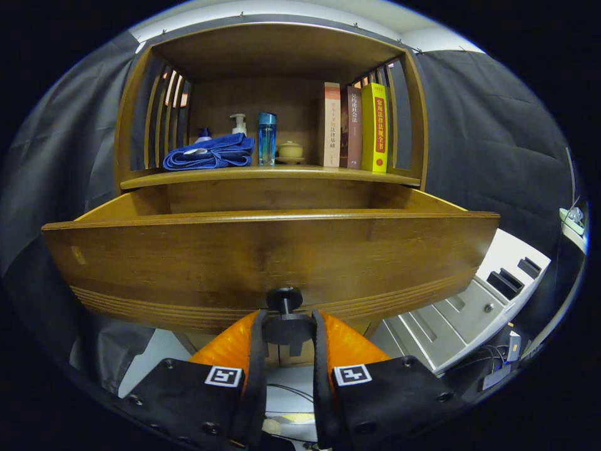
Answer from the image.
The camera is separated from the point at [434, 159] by 101.4 cm.
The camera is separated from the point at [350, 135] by 48.2 cm.
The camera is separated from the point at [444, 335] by 38.5 cm.
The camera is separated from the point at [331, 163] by 50.1 cm.
